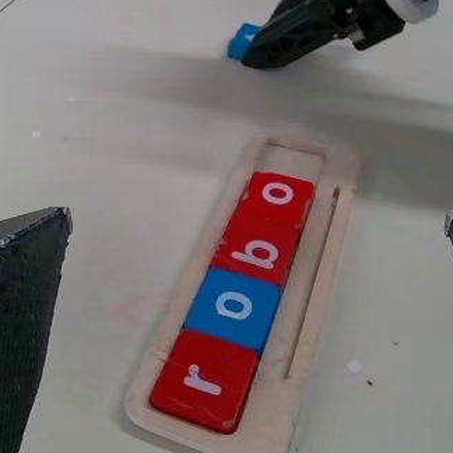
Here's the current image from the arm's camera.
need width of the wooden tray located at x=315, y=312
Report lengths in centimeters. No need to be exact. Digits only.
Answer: 6
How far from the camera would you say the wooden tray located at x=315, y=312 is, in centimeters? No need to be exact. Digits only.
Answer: 22
